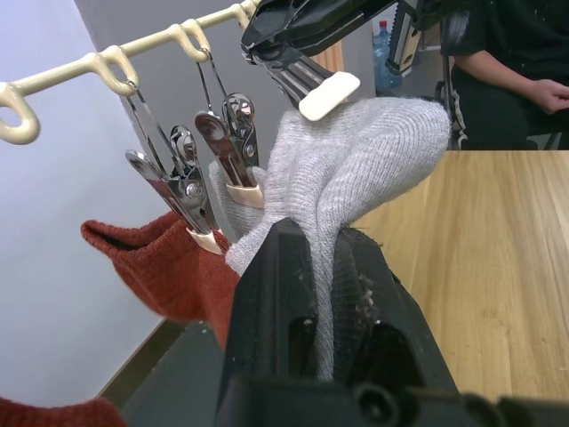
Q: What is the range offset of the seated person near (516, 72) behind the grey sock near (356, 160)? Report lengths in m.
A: Approx. 0.872 meters.
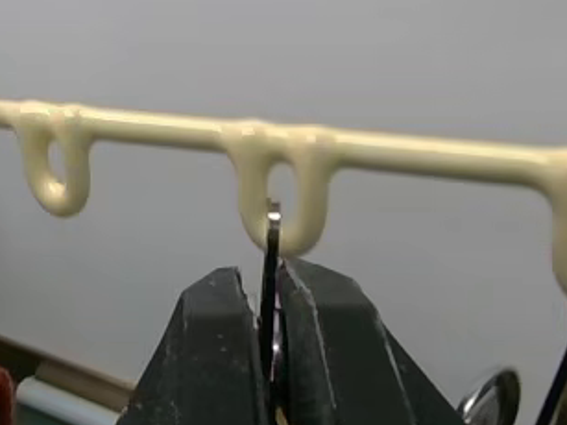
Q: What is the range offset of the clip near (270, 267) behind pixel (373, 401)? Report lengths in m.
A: Approx. 0.030 meters.
